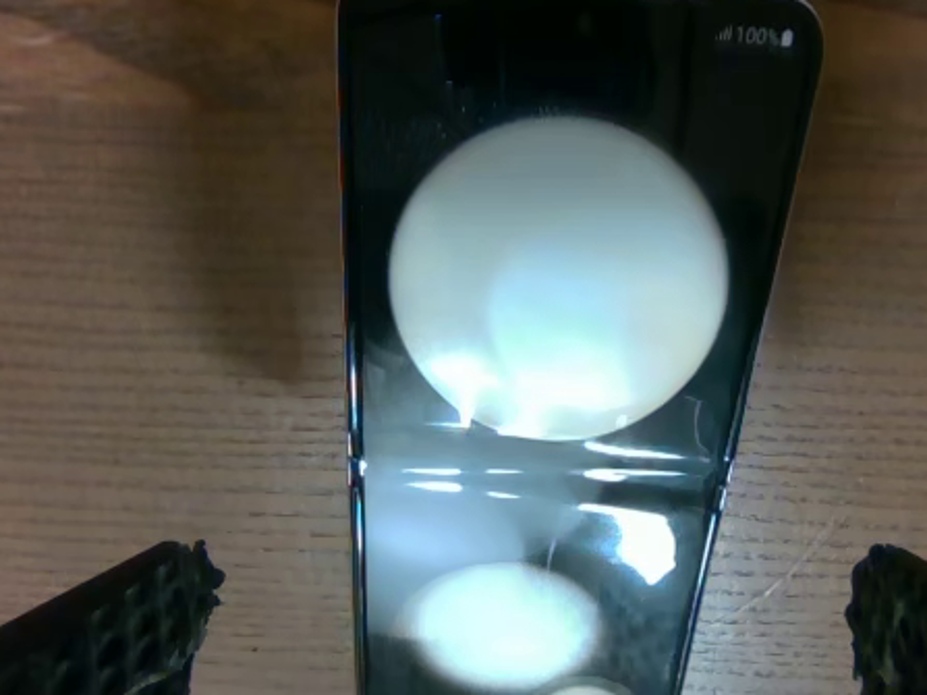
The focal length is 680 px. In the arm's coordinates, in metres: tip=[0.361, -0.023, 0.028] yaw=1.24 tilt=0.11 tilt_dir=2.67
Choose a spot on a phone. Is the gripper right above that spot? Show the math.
Phone: at (563, 326)
Going straight down, the gripper lands at: (528, 474)
Error right in the image ~ 0.006 m
Error up in the image ~ 0.029 m
Image right, in the arm's axes = (cos(yaw), sin(yaw)) = (cos(1.24), sin(1.24)) = (0.325, 0.946)
Image up, in the arm's axes = (-sin(yaw), cos(yaw)) = (-0.946, 0.325)
Move = error right * image right + error up * image up = 0.006 * (0.325, 0.946) + 0.029 * (-0.946, 0.325) = (-0.025, 0.015) m
Goal = tip + move = (0.361, -0.023) + (-0.025, 0.015) = (0.336, -0.008) m
Length of the move = sqrt((-0.025)**2 + 0.015**2) = 0.029 m
Lined up (within 0.02 m)? 0.029 >= 0.02, so no
